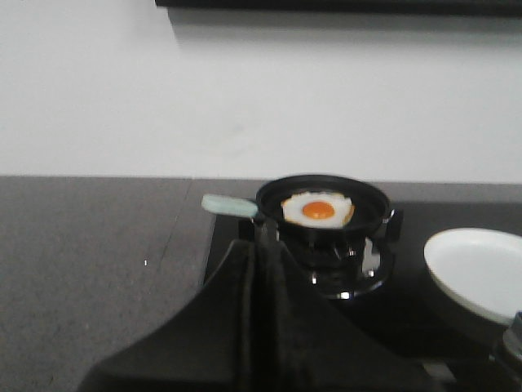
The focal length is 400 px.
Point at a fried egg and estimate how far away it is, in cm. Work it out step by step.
Location: (321, 210)
Edges: (283, 210), (353, 210)
Span in pixels = 353 − 283 = 70 px
Actual span ≈ 8.8 cm
Depth = focal length × actual span ÷ span in pixels = 400 × 8.8 ÷ 70 = 50.3 cm
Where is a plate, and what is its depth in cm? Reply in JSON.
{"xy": [474, 263], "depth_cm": 51.7}
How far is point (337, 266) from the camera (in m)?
0.474
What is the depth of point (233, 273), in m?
0.099
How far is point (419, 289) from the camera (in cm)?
47.4
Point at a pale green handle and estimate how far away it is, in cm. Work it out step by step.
Location: (220, 204)
Edges: (201, 202), (258, 210)
Span in pixels = √((258 − 201)² + (210 − 202)²) = 58 px
Actual span ≈ 6.5 cm
Depth = focal length × actual span ÷ span in pixels = 400 × 6.5 ÷ 58 = 44.8 cm
